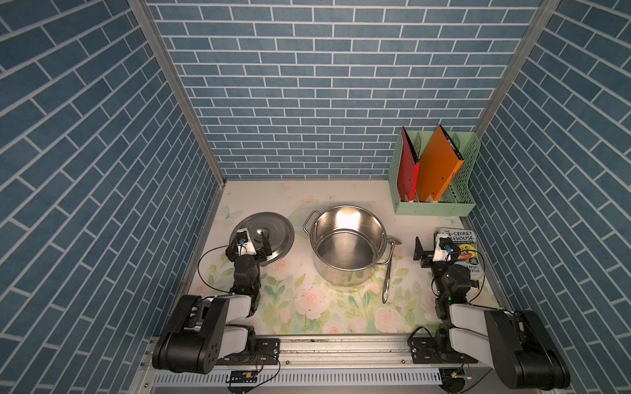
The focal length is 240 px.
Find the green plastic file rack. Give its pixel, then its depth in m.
(457, 199), 1.152 m
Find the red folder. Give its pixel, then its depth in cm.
(408, 175), 103.5 cm
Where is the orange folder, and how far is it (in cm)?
(437, 165), 101.9 cm
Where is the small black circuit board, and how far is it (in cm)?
(249, 377), 72.4 cm
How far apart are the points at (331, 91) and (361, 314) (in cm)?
81.2
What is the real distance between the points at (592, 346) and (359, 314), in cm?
60.1
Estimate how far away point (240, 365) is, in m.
0.716
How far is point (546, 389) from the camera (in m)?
0.410
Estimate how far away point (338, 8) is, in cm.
72.5
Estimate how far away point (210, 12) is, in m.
0.733
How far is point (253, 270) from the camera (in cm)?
68.0
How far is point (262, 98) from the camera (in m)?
0.934
